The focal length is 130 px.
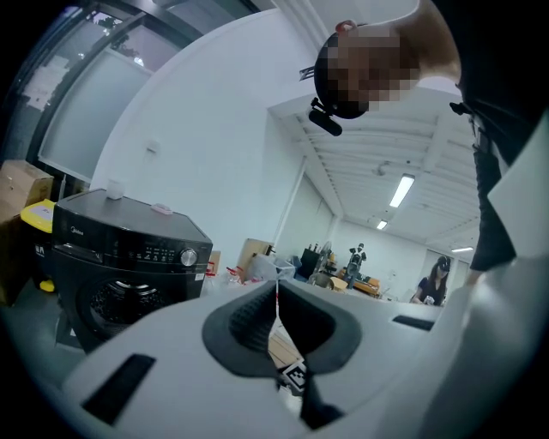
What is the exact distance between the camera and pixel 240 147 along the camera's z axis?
1.273 m

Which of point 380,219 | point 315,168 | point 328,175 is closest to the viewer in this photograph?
point 315,168

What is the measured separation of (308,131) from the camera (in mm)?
1836

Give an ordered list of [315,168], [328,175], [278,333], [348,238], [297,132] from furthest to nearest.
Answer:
1. [348,238]
2. [328,175]
3. [315,168]
4. [297,132]
5. [278,333]

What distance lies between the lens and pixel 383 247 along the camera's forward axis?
4367 mm

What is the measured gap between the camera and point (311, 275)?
97.72 inches

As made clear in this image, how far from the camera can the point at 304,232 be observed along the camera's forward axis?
129.55 inches

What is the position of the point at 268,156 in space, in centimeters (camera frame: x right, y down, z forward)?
(-7.9, -82.0, 160.6)

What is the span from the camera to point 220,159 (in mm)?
1159

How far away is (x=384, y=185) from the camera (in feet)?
7.083

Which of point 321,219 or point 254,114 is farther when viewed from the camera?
point 321,219

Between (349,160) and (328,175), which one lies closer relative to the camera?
(349,160)

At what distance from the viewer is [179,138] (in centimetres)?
82.7

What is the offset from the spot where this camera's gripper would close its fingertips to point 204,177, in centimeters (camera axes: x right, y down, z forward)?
(-66.6, -44.4, 98.6)

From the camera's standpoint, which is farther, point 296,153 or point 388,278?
point 388,278

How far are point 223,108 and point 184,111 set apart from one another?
38.8 cm

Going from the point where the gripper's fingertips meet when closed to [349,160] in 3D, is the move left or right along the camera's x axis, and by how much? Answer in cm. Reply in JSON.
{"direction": "right", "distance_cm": 136.2}

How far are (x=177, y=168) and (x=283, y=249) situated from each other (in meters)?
2.361

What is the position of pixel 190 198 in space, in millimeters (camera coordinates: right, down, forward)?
(-773, -184, 1050)

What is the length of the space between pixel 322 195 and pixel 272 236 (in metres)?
2.251

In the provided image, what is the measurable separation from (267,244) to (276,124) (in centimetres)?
176.4

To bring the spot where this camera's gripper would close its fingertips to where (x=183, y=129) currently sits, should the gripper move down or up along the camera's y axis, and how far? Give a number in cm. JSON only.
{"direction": "up", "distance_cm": 80.3}

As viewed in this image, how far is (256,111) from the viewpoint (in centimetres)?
125.4

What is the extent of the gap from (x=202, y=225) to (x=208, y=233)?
0.392 feet

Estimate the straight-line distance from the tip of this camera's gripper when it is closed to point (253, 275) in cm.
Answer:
178.1

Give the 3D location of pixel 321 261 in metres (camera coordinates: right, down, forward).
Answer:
(1.087, 0.999, 2.860)

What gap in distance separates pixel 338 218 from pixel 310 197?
3019mm
